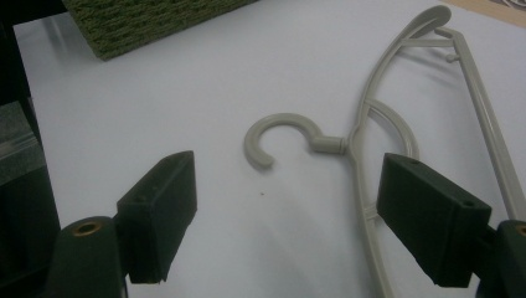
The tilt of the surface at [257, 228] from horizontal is 0 degrees.
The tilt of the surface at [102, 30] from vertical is 6 degrees.
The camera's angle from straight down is 38 degrees.
